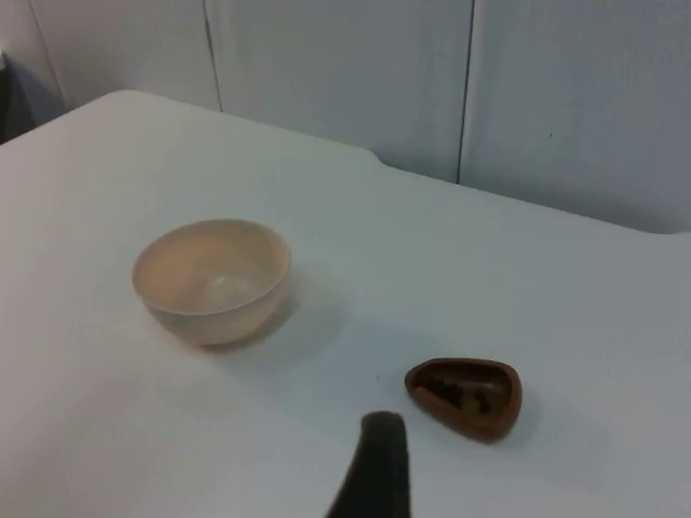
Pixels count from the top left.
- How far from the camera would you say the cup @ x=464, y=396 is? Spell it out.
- five hundred forty-two millimetres
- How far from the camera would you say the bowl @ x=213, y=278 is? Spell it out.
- six hundred sixty-nine millimetres
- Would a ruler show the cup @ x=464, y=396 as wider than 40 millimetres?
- yes
